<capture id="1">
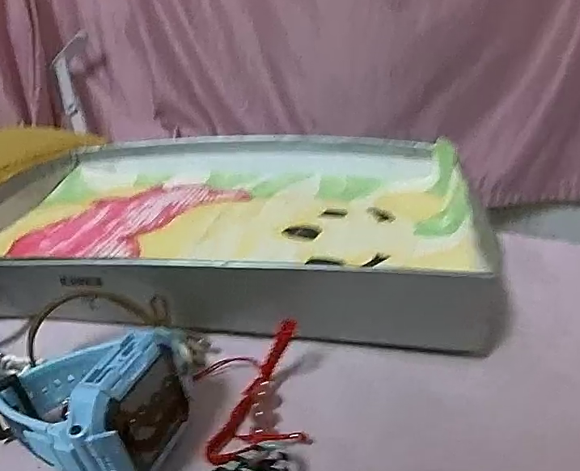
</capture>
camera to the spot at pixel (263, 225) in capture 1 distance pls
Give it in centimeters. It's roughly 31.9 cm from the lens.
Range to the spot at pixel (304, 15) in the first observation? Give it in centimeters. 120.4 cm from the camera.
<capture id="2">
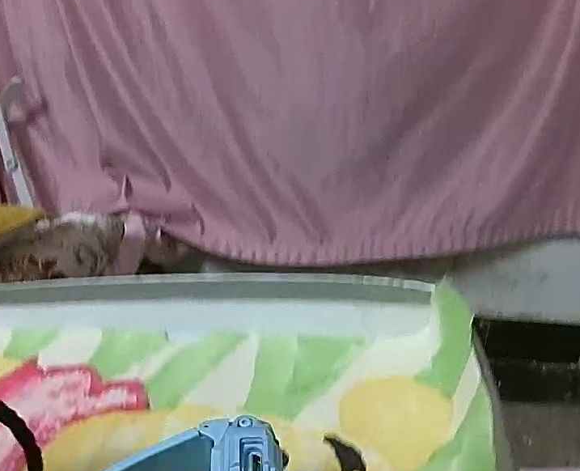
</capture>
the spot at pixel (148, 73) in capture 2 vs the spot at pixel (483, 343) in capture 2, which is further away The spot at pixel (483, 343) in capture 2 sits farther back.
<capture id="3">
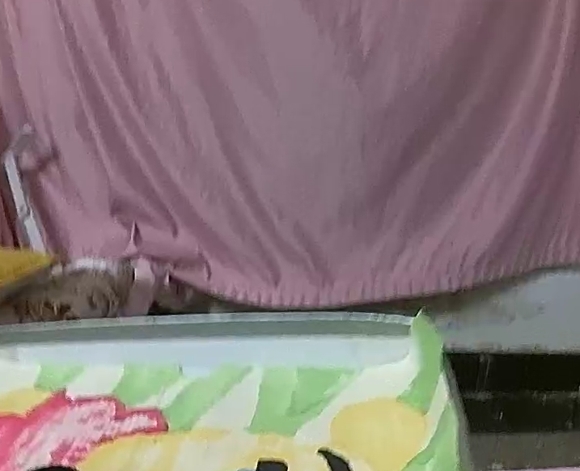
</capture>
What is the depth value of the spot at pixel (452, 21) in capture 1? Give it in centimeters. Approximately 112.6 cm.
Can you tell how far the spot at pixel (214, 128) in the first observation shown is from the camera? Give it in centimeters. I'd say 141.6 cm.
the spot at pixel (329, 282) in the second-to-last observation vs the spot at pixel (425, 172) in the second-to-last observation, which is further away The spot at pixel (425, 172) in the second-to-last observation is the more distant one.
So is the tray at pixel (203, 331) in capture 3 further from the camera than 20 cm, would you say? Yes.
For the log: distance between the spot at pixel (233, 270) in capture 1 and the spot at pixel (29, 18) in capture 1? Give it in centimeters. Roughly 147.9 cm.
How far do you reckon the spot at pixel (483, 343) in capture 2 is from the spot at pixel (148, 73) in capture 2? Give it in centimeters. Straight line: 114.0 cm.
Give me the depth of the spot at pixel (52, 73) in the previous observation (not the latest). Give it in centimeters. Close to 116.8 cm.
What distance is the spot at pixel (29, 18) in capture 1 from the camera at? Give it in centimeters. About 126.4 cm from the camera.
